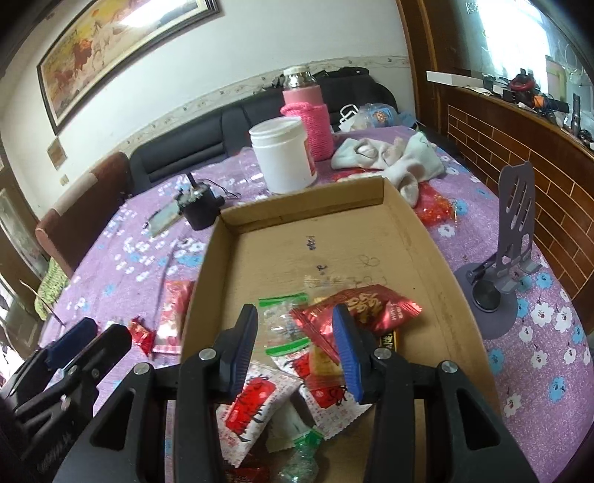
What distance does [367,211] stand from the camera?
26.1 cm

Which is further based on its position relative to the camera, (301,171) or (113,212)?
(113,212)

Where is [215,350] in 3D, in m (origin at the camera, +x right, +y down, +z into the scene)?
(-0.032, 0.040, 0.080)

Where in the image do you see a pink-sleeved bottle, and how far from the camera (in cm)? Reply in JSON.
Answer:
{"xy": [306, 108], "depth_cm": 33.2}

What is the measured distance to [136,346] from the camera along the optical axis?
208 mm

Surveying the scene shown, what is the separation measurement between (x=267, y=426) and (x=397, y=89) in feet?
6.058

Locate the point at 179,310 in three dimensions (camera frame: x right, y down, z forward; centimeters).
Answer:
(-12.4, 6.5, 21.6)

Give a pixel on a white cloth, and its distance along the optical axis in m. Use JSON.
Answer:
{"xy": [390, 156], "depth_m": 0.286}

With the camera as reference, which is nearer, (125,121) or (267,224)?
(267,224)

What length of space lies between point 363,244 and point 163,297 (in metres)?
0.246

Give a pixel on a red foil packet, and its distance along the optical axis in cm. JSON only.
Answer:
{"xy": [382, 305], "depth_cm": 13.9}

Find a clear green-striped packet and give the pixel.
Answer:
[286,327]

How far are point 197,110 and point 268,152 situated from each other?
4.812 ft

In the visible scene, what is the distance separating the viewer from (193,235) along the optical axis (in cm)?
34.0

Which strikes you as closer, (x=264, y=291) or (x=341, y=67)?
(x=264, y=291)

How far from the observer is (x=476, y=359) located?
0.332 feet

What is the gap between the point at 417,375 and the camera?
6.5 cm

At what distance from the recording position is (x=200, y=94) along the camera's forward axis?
122.1 centimetres

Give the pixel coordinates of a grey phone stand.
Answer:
(509, 253)

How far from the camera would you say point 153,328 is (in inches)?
8.66

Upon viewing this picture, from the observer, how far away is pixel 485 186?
0.255 meters

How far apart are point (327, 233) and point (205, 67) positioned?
161.4 cm

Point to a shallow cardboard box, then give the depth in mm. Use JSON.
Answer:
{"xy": [316, 238], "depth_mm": 250}
